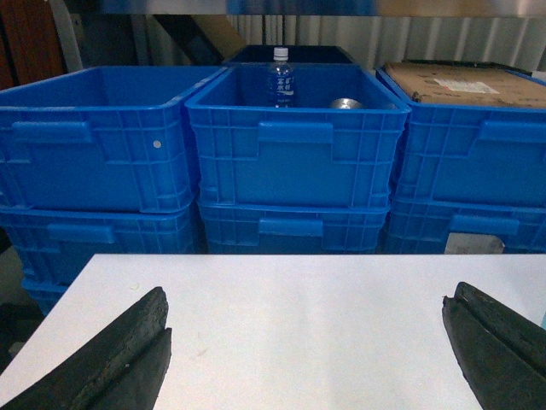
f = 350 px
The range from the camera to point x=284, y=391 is 13.3 inches.
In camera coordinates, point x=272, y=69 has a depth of 29.3 inches.
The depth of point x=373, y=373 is 14.0 inches.
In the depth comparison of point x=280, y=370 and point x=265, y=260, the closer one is point x=280, y=370.
